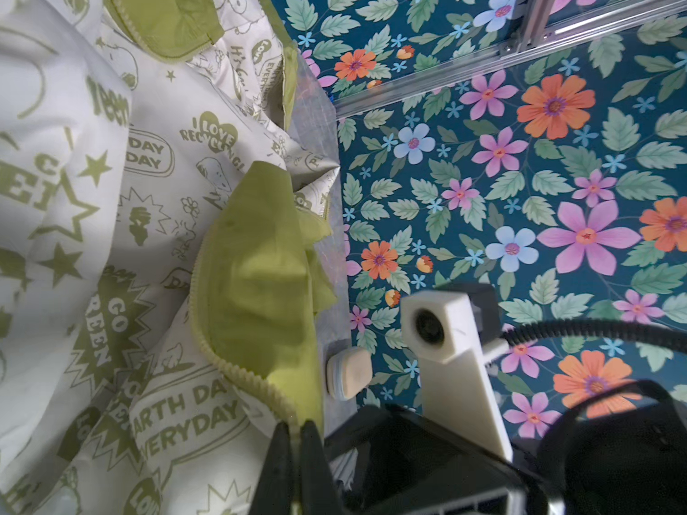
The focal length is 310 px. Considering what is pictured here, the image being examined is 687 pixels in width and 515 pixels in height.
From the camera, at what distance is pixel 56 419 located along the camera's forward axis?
0.485ft

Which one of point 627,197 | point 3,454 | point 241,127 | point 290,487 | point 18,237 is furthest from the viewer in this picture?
point 627,197

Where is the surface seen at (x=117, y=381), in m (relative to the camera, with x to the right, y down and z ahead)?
(-0.150, 0.077, 0.181)

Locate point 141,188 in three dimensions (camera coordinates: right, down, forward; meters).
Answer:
(-0.128, -0.041, 0.177)

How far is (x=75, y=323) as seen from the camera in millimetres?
111

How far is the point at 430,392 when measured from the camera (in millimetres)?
174

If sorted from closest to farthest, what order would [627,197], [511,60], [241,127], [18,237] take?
[18,237]
[241,127]
[627,197]
[511,60]

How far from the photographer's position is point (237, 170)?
0.270 meters

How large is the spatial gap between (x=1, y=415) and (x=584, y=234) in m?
0.793

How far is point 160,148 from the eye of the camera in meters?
0.201

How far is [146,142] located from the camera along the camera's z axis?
0.195m

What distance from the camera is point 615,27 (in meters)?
0.632

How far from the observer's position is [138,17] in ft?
0.589

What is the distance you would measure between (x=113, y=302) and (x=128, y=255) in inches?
1.79

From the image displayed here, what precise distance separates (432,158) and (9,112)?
74.6cm

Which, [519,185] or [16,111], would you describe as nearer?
[16,111]

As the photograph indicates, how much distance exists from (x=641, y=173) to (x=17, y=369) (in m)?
0.837

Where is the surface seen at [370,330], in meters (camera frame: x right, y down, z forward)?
(0.060, 0.167, 0.759)

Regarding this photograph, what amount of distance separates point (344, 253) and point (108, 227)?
24.09 inches

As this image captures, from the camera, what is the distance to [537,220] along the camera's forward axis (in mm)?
667

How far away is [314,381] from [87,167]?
4.40 inches

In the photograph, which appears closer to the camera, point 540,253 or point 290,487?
point 290,487

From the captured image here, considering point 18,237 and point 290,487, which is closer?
point 290,487
